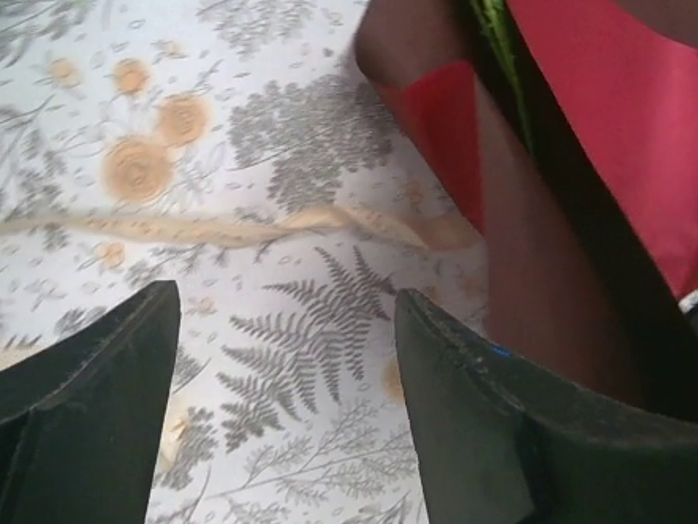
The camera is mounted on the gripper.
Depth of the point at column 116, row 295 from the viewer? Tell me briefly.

That's 36.2cm.

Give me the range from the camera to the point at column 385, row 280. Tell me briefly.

Roughly 43.7cm.

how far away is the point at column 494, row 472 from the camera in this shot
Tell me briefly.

8.2cm.

